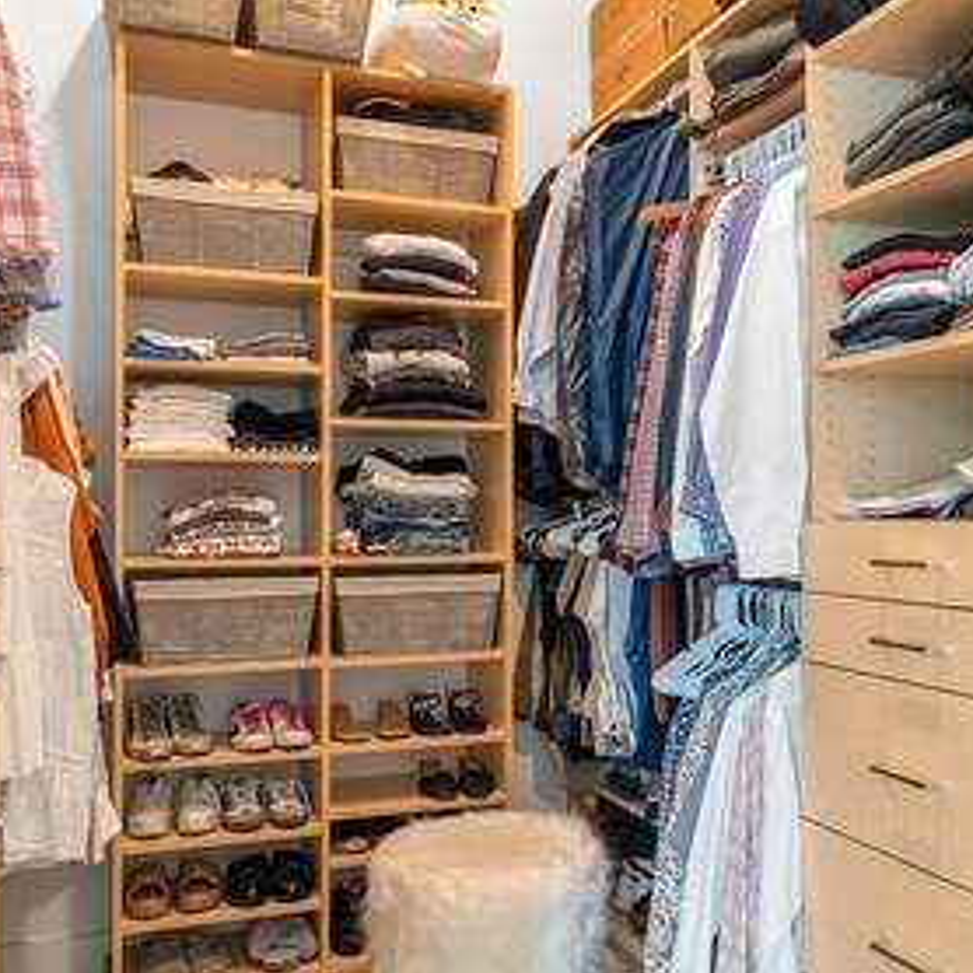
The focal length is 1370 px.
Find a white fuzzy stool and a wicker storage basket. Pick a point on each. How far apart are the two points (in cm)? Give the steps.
White fuzzy stool: pixel (488, 925), depth ≈ 216.2 cm
Wicker storage basket: pixel (225, 225), depth ≈ 264.3 cm
Difference across the image ≈ 133.2 cm
Depth difference = 264.3 - 216.2 = 48.1 cm
Distance = √(difference across the image² + depth difference²) = √(133.2² + 48.1²) = 141.6 cm
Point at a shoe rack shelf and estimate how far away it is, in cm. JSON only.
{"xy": [299, 484], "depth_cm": 294.0}
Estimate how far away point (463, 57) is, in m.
2.76
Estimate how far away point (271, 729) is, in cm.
272.5
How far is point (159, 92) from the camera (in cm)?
280.0
